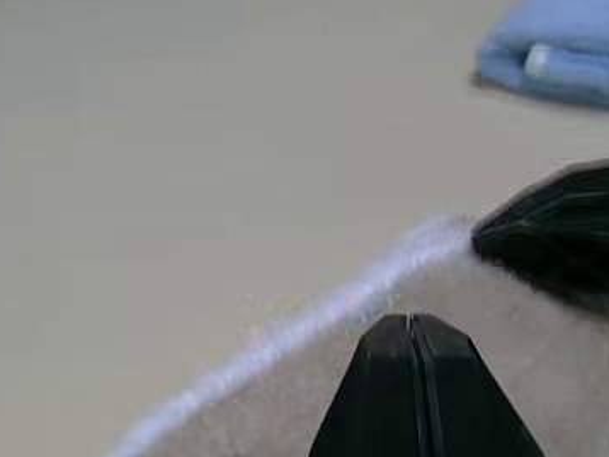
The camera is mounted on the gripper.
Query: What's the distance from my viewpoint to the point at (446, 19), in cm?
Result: 42.2 cm
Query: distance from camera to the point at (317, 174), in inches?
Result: 12.0 in
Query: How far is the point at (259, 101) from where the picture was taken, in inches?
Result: 14.5 in
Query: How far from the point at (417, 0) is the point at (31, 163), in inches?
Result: 10.5 in
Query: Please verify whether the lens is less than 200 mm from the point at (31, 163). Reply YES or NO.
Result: NO
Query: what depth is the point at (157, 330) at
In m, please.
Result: 0.240 m
